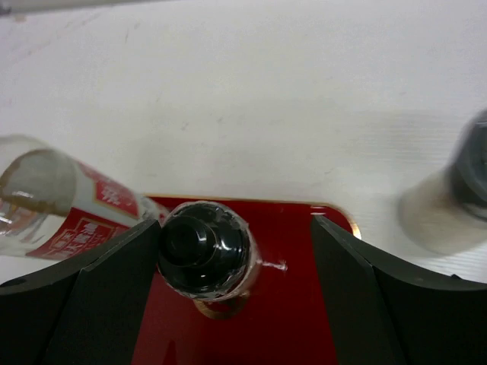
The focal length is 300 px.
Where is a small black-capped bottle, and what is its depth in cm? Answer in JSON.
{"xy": [208, 255], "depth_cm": 13.7}
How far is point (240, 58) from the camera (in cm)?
36.5
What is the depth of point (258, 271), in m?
0.27
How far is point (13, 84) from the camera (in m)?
0.45
